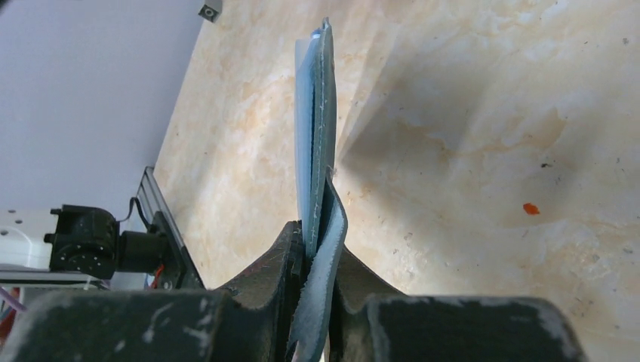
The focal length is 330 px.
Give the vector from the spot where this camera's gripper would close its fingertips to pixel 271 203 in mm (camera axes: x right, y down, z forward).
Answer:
(-45, 0, 180)

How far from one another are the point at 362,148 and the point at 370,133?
0.013 meters

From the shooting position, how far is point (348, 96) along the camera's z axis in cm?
27.2

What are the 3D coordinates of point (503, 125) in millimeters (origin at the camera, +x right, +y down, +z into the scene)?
(98, -31, 173)

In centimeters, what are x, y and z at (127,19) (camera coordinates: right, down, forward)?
(-37.2, -31.7, 62.4)

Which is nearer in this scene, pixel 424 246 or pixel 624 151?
pixel 624 151

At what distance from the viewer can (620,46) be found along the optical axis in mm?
143

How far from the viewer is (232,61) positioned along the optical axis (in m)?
0.487

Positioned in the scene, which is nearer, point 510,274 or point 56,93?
point 510,274

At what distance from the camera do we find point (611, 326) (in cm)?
12.7

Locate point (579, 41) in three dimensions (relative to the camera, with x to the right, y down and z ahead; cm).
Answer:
(12.5, -6.8, 15.5)

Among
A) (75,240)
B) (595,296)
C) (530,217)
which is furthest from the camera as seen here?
(75,240)

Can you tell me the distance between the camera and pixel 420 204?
202mm

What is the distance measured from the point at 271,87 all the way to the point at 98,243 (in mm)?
308

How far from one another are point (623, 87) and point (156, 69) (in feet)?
2.462

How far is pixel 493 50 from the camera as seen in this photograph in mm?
186

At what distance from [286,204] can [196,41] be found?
0.518 m

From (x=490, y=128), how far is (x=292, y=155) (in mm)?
184

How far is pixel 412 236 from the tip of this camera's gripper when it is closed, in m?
0.081

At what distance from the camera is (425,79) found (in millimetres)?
218

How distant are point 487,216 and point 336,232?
11.0 centimetres

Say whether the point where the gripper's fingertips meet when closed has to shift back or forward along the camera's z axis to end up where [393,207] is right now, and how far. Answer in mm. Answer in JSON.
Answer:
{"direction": "forward", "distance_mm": 67}

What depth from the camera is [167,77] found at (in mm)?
699

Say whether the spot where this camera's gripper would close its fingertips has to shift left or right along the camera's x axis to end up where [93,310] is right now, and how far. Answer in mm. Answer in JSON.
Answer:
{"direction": "left", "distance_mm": 19}

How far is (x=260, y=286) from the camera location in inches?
3.01

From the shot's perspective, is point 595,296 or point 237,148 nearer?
point 595,296

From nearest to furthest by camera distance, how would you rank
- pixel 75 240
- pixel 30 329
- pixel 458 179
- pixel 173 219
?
pixel 30 329 < pixel 458 179 < pixel 75 240 < pixel 173 219
